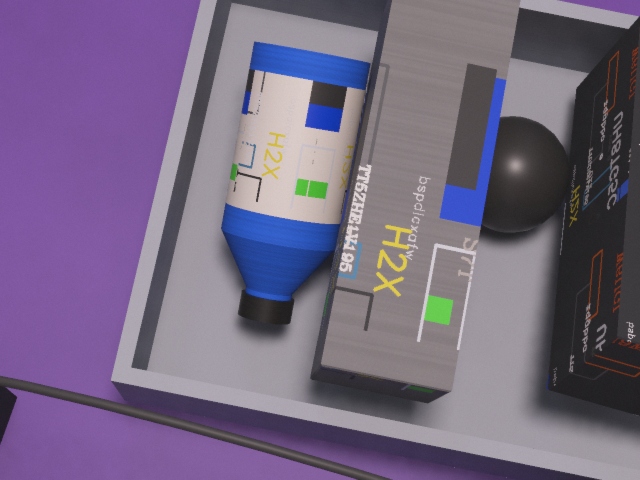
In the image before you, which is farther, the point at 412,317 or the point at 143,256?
the point at 143,256

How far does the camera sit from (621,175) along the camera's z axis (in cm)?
72.6

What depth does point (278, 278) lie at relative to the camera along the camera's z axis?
76.5 centimetres

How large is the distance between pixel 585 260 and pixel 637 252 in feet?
0.15

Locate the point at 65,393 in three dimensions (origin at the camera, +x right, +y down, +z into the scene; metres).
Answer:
(-0.097, 0.059, 0.539)

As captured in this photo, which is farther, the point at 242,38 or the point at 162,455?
the point at 242,38

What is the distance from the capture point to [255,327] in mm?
815

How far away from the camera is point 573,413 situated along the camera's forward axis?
809mm

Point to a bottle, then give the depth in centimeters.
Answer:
(290, 171), 74.6 centimeters

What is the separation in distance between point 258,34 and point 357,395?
0.750 feet

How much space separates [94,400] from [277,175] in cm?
24.0

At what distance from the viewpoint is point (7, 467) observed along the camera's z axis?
793 millimetres

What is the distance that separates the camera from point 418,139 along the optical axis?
0.72 m

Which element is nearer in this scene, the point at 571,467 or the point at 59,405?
the point at 571,467

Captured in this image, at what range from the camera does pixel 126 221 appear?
831 millimetres

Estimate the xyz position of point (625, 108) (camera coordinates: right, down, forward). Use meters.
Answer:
(0.162, -0.070, 0.748)

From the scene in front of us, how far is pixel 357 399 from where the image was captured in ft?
2.65

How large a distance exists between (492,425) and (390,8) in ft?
0.81
